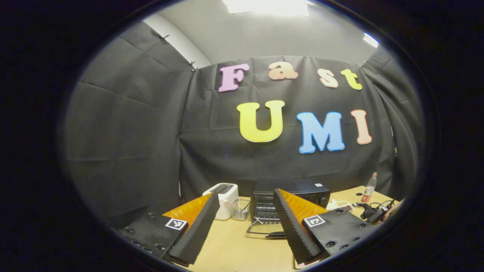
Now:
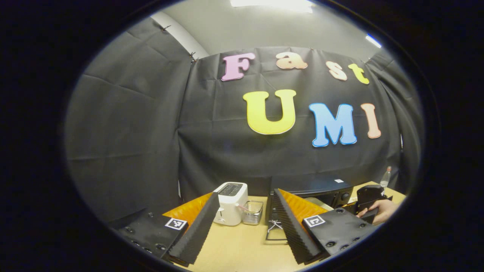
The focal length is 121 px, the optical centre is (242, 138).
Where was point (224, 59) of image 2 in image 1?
[221, 70]
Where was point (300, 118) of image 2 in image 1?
[289, 127]
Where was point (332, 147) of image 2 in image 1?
[319, 153]
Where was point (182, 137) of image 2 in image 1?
[183, 143]
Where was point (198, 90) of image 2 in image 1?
[197, 101]
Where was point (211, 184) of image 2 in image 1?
[208, 185]
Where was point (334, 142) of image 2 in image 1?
[321, 148]
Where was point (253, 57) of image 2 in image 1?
[247, 68]
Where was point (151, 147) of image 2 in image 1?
[155, 152]
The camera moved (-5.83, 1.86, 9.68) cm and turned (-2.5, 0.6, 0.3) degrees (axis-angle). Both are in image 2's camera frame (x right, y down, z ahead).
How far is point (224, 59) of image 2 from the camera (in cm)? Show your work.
In image 1: (221, 70)
Lens distortion: too large to triangulate
Depth by eye ≈ 93.0 cm
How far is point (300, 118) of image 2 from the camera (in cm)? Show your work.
In image 1: (289, 127)
Lens distortion: too large to triangulate
Depth by eye ≈ 68.2 cm
